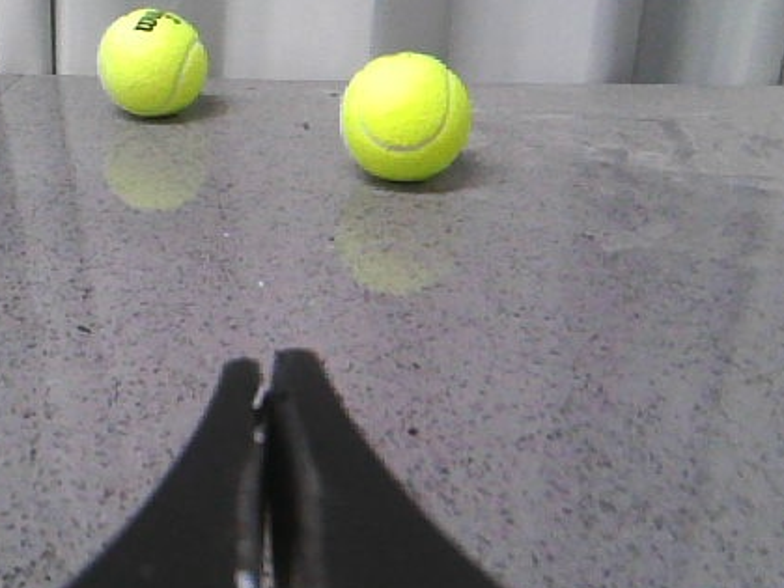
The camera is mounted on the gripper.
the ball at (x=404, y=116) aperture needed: 0.07 m
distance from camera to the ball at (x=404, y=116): 0.46 m
